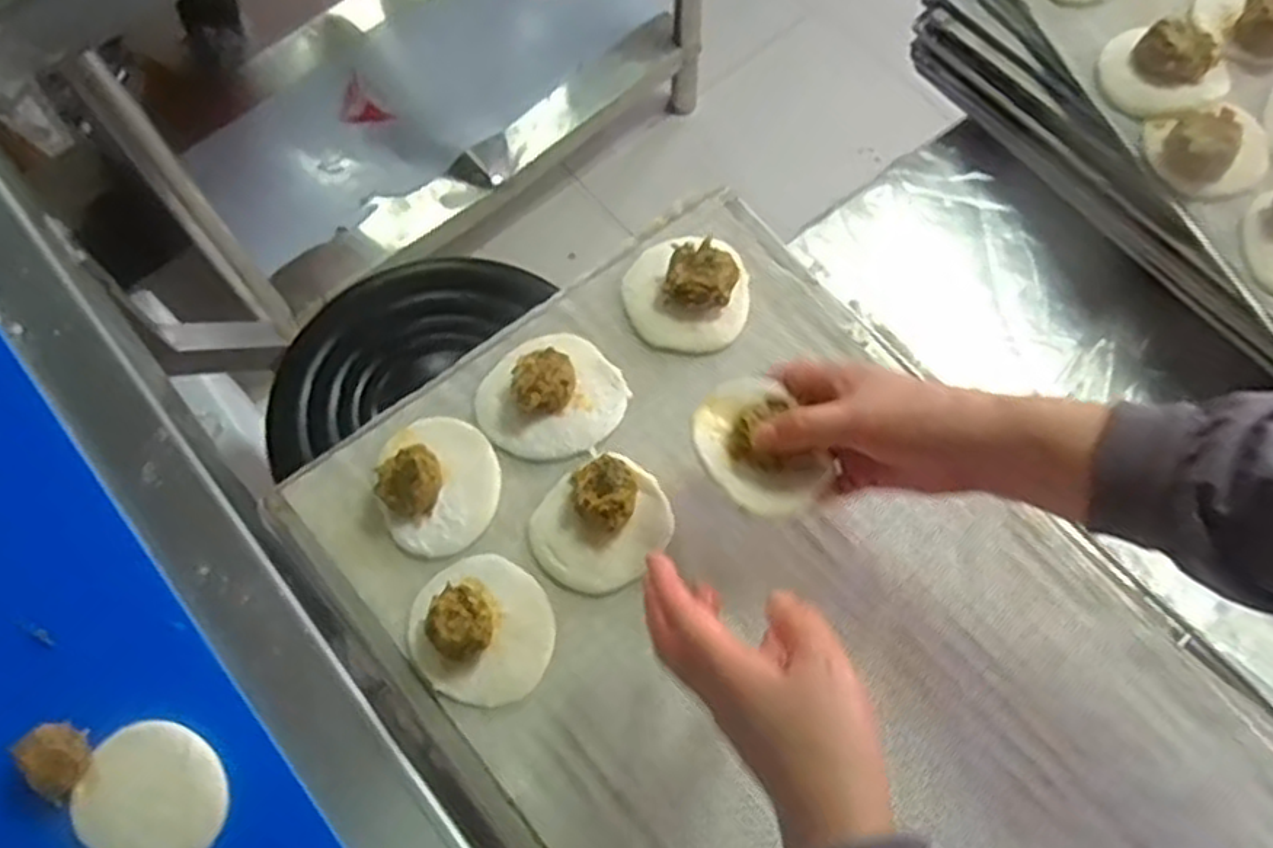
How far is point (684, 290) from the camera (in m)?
0.600
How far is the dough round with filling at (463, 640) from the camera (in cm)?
54.6
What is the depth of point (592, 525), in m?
0.543
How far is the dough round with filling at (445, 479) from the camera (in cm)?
57.2
